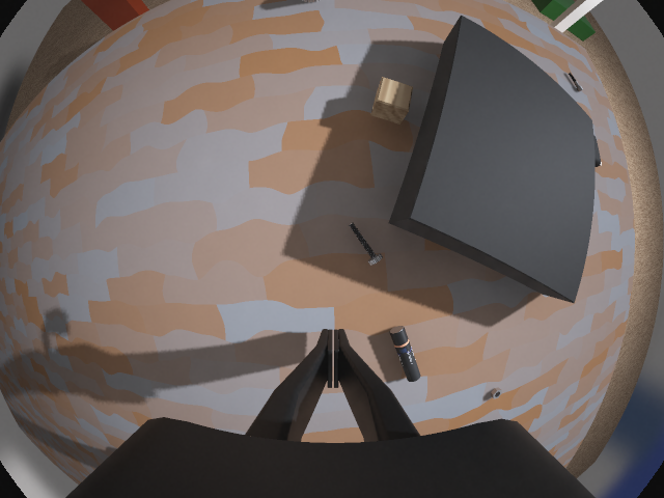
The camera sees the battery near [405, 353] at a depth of 14.9 cm.
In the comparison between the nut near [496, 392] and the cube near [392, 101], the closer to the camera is the cube.
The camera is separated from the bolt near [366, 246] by 14.9 cm.
